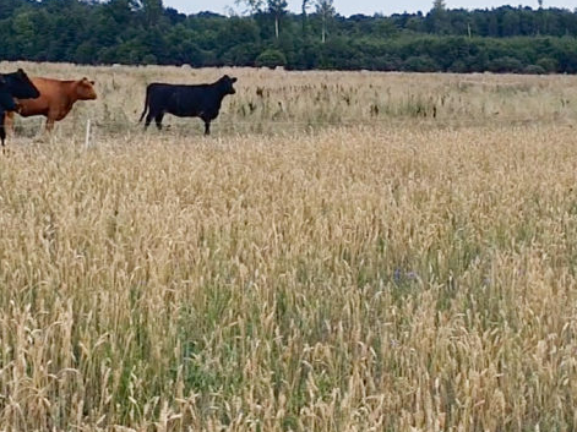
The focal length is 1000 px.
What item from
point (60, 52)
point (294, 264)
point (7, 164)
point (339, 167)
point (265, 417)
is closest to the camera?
point (265, 417)

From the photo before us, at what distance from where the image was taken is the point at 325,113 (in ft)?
83.3

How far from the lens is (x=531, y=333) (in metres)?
5.39

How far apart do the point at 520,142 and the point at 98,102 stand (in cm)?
1338

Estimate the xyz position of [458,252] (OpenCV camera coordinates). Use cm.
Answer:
(128, 27, 772)

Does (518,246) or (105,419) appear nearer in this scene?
(105,419)

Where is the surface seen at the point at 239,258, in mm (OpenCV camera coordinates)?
(-331, 284, 6703)

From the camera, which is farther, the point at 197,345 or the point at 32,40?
the point at 32,40

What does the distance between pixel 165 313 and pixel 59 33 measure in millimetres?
66652

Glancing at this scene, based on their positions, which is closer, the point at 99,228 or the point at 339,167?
the point at 99,228

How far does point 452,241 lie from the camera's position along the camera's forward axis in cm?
815

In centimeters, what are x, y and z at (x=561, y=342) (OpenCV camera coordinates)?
(145, 67, 552)

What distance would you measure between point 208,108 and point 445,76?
25.4m

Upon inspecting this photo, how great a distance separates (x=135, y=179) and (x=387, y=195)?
2423mm

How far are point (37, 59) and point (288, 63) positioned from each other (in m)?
16.6

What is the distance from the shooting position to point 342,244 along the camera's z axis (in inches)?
298

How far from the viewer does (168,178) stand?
9.44 m

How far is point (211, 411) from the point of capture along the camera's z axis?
433cm

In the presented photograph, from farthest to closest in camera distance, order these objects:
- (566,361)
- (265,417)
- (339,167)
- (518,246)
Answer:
(339,167)
(518,246)
(566,361)
(265,417)

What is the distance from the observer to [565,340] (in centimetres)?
551

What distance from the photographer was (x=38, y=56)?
215ft

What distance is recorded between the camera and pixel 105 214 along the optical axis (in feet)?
23.8

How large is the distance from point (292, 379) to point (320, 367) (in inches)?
9.2
